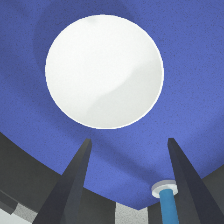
From where the picture was taken, the spot at (13, 79) is about 11.4 inches away.
From where the picture was taken, the spot at (136, 65) is about 9.8 inches away.
From where the picture was taken, the bowl at (104, 72) is about 10.4 inches away.
From where the picture was taken, the spot at (62, 116) is about 12.8 inches away.
From where the picture was taken, the spot at (196, 42) is about 8.7 inches away.
From where the picture was taken, the spot at (162, 127) is about 12.4 inches away.
